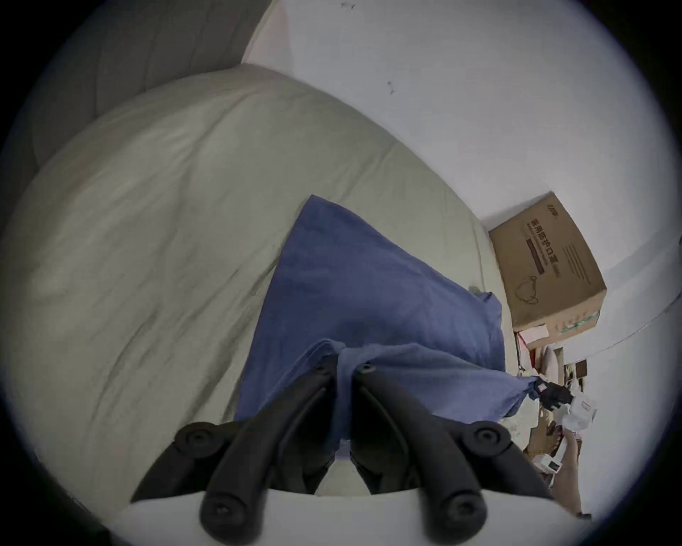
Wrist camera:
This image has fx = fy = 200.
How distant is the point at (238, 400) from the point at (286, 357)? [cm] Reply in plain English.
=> As the crow flies, the point at (286, 357) to the point at (238, 400) is 6.1 cm.
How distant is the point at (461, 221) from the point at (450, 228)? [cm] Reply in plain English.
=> As the crow flies, the point at (450, 228) to the point at (461, 221) is 18.6 cm.
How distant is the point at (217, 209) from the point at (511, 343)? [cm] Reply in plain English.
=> As the crow flies, the point at (511, 343) to the point at (217, 209) is 96.5 cm.
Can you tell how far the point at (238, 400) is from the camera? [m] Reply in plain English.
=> From the lens, the point at (238, 400) is about 0.136 m away.
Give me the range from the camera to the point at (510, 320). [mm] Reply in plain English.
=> In this image, the depth of the point at (510, 320) is roughly 670 mm.
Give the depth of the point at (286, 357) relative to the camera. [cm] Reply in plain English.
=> Seen from the camera, the point at (286, 357) lies at a depth of 17.4 cm.
